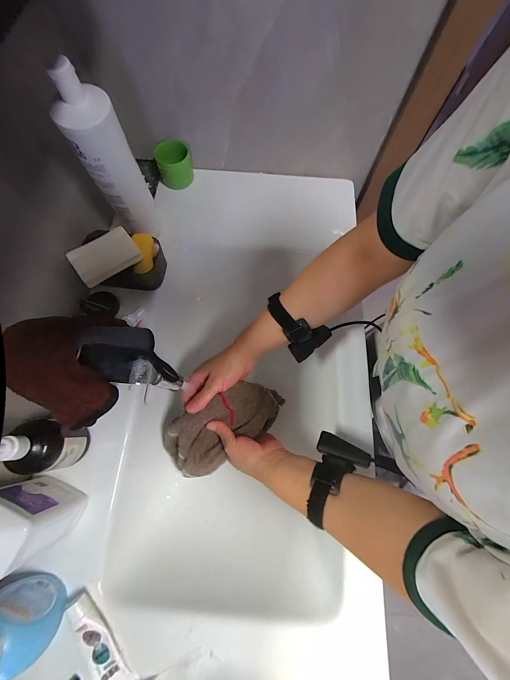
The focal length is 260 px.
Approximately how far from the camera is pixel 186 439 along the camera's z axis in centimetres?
41.9

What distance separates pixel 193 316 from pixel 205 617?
49.4cm

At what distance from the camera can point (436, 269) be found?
0.665 feet

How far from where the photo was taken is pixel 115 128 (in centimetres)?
37.6

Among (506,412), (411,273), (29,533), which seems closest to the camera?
(506,412)

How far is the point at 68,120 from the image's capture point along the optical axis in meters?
0.332

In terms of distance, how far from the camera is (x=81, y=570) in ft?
1.193

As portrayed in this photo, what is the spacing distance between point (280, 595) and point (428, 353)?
1.359 ft

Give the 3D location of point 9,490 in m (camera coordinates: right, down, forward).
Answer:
(-0.293, 0.180, 0.315)

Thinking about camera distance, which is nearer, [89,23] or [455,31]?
[455,31]

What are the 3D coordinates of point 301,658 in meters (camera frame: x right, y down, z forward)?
(0.060, 0.416, 0.345)

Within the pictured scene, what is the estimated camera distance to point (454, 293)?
18.4cm

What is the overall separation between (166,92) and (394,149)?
499mm

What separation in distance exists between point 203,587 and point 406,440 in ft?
1.245

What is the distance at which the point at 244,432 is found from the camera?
1.417ft

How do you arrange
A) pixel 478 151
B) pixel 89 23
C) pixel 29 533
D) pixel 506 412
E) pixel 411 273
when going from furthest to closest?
pixel 89 23 > pixel 29 533 > pixel 411 273 > pixel 478 151 > pixel 506 412

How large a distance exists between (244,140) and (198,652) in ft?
2.867

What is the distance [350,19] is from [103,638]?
102.4 centimetres

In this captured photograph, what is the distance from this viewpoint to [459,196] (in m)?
0.200

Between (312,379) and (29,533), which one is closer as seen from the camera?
(29,533)

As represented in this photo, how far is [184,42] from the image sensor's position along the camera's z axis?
432mm

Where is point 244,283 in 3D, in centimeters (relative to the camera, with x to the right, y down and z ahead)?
(-2.4, -12.9, 60.1)

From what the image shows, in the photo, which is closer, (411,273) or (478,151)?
(478,151)
